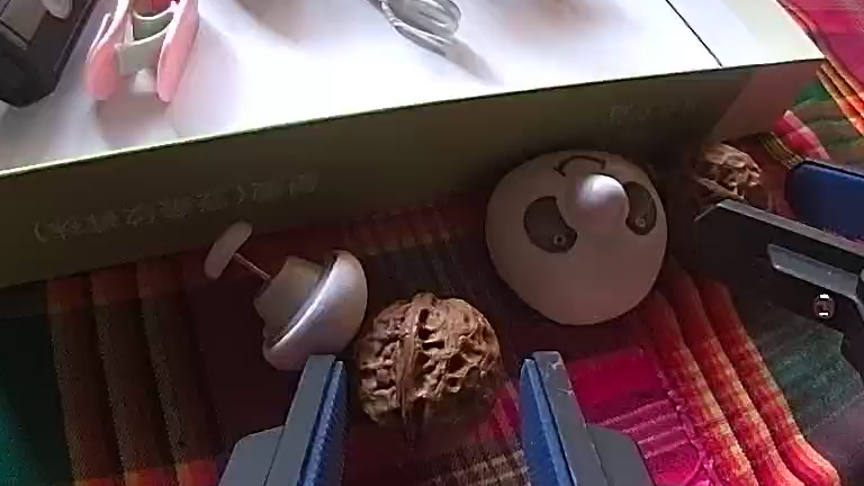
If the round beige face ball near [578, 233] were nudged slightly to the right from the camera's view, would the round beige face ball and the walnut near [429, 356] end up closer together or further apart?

further apart

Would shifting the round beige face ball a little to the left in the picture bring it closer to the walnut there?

yes

